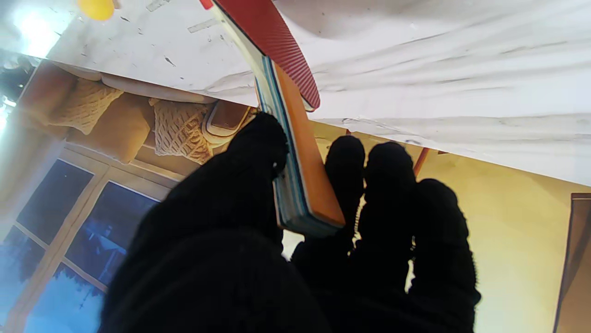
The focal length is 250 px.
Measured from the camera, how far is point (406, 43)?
25.3 centimetres

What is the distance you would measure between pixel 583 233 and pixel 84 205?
1060mm

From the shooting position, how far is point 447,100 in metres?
0.311

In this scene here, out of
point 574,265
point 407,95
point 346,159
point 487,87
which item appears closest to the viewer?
point 346,159

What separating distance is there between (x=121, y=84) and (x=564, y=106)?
1.002 m

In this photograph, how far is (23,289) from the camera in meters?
0.623

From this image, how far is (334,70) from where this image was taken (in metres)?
0.332

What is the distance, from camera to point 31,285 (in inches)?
24.43

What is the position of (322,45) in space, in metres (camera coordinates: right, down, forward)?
(0.033, -0.145, 0.296)

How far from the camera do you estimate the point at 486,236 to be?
1.396 ft

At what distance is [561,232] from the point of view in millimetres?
399

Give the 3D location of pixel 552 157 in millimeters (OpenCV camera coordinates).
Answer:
(364, -16, 348)

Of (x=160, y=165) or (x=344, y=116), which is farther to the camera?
(x=160, y=165)

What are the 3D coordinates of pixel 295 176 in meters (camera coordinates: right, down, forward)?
(0.001, 0.003, 0.105)

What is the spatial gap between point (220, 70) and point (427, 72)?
1.065ft

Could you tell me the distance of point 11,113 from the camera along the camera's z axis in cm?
83.5

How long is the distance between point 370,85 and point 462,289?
0.938ft

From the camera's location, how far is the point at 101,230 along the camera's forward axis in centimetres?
61.8

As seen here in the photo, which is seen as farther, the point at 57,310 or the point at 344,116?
the point at 57,310

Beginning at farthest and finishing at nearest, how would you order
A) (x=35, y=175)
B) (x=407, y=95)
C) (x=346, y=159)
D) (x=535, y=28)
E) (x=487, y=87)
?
1. (x=35, y=175)
2. (x=407, y=95)
3. (x=487, y=87)
4. (x=535, y=28)
5. (x=346, y=159)

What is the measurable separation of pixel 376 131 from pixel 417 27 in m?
0.232

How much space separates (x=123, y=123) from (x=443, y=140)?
831 mm
